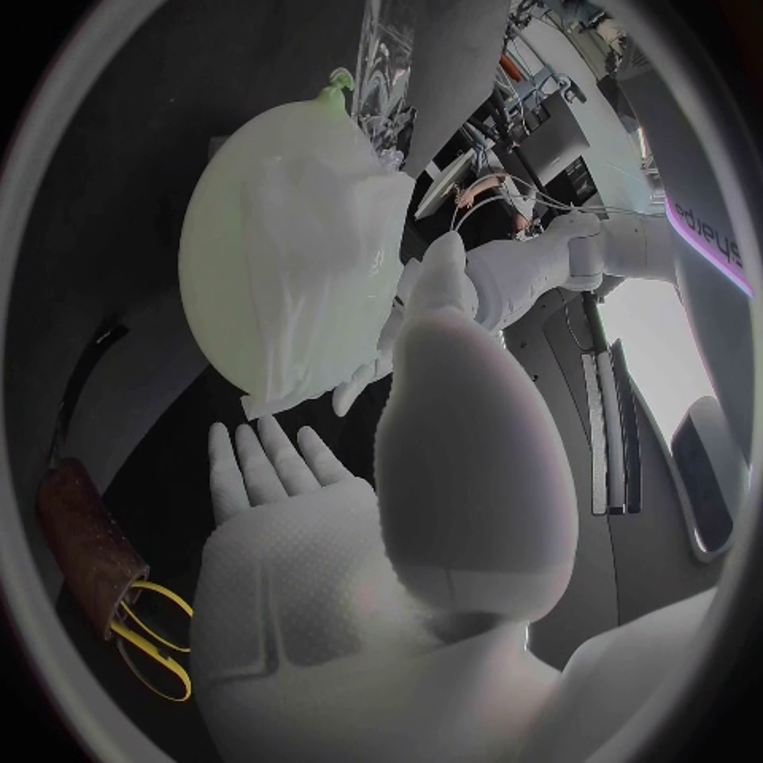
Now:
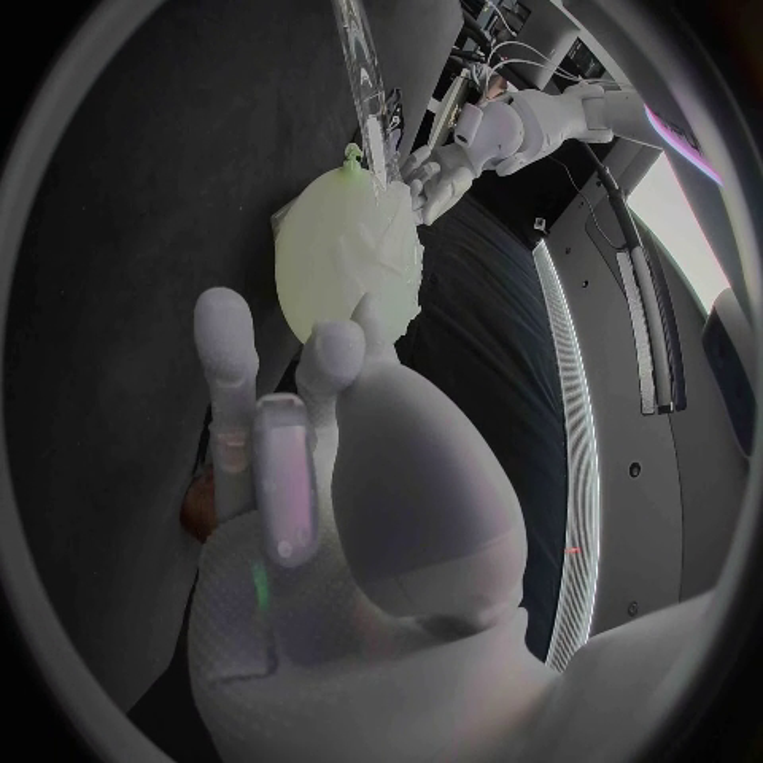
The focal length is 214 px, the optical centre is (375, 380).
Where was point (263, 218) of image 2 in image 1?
[200, 136]
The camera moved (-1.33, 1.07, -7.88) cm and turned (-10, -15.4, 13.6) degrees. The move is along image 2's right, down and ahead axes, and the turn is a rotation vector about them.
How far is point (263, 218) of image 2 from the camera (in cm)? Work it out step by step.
In image 1: (200, 136)
Lens distortion: too large to triangulate
Depth by eye ≈ 16.1 cm
